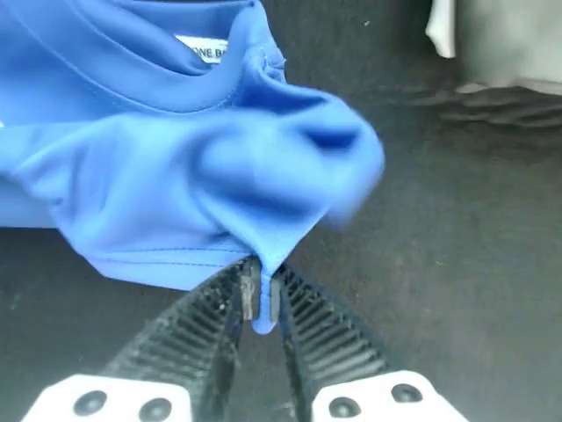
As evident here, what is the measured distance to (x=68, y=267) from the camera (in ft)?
0.678

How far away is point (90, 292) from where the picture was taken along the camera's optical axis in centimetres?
20.9

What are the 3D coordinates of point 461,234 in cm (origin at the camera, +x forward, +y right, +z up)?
(20.6, 8.8, -1.2)

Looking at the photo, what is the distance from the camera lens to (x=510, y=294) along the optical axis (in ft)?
0.701

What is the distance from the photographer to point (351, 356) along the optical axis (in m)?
0.090

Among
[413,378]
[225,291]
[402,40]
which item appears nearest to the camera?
[413,378]

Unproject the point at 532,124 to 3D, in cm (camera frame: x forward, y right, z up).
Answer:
(19.5, 11.8, 4.3)

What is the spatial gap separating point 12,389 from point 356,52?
0.257m

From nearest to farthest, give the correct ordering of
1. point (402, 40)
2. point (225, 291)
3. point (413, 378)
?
point (413, 378)
point (225, 291)
point (402, 40)

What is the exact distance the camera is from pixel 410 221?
204 mm

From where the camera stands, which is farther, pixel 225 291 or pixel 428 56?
pixel 428 56

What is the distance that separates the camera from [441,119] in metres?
0.193

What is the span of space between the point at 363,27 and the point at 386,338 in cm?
15.9

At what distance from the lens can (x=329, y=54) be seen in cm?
18.5

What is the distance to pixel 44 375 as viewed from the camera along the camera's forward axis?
0.716 feet

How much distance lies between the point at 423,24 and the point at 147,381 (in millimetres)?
182

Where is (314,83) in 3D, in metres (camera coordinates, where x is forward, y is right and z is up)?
(0.188, 0.011, 0.061)

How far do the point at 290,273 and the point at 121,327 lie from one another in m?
0.133

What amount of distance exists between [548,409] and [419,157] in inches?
6.59

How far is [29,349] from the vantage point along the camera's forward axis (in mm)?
215

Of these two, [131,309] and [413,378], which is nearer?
[413,378]

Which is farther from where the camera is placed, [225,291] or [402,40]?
[402,40]

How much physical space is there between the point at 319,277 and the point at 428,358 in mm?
78
